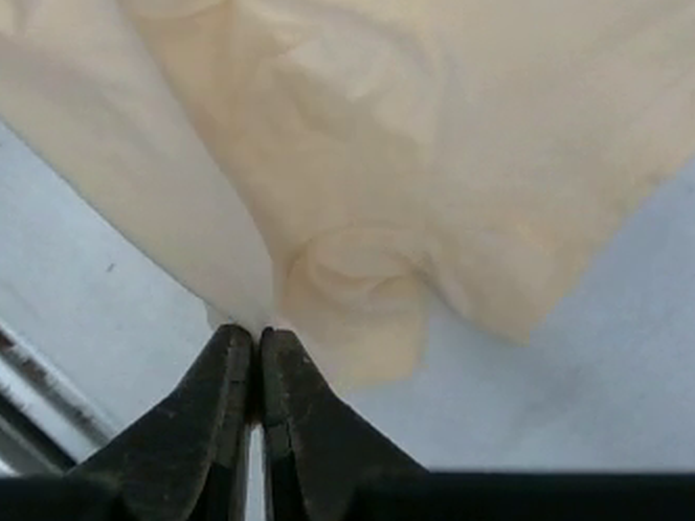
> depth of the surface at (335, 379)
28.9 cm
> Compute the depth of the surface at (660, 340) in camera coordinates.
28.8 cm
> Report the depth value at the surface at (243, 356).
12.9 cm
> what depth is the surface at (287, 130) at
27.1 cm
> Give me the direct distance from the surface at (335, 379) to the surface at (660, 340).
10.9 cm
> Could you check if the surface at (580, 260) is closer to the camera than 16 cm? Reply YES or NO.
NO
